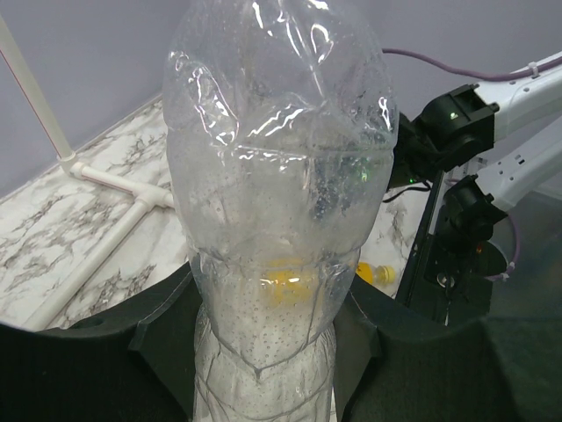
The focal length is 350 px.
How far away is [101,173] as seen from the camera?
2.183 ft

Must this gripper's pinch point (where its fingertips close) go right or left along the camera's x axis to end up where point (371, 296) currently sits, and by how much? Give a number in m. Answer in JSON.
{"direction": "right", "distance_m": 0.031}

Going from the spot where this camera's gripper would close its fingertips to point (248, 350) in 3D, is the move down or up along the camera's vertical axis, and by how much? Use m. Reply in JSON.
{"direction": "down", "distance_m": 0.018}

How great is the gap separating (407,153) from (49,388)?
0.430 m

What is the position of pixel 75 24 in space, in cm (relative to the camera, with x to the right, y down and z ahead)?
(-39.2, -36.0, 64.1)

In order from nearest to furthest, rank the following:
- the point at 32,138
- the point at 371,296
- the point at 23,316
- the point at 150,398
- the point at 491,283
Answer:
the point at 150,398 → the point at 371,296 → the point at 23,316 → the point at 491,283 → the point at 32,138

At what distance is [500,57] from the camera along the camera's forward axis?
0.676 m

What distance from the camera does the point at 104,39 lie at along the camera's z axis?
0.707m

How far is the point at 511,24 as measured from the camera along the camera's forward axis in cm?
63.4

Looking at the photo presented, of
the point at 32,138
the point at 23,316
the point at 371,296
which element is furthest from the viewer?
the point at 32,138

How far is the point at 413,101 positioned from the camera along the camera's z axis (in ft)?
2.660

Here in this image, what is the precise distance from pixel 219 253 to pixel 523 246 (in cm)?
75.7

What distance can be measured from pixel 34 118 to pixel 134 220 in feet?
0.926

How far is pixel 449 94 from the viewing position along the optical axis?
421mm

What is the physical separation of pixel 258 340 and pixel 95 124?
0.831m

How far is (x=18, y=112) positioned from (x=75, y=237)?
252 millimetres

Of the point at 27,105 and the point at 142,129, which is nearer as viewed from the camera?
the point at 27,105

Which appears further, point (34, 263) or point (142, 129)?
point (142, 129)

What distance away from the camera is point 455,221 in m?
0.571

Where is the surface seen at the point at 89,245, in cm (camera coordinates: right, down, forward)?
(-33.6, 5.2, 58.8)

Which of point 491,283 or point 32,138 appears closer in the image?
point 491,283

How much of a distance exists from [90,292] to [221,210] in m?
0.551

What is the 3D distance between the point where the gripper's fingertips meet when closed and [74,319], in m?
0.486

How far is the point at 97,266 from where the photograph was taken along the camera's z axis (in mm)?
554

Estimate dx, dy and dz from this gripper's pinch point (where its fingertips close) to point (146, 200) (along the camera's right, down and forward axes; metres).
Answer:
(-0.245, -0.047, 0.478)

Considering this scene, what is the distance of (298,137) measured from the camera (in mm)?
75

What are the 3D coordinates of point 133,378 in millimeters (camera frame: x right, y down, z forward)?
(-29, 31, 65)
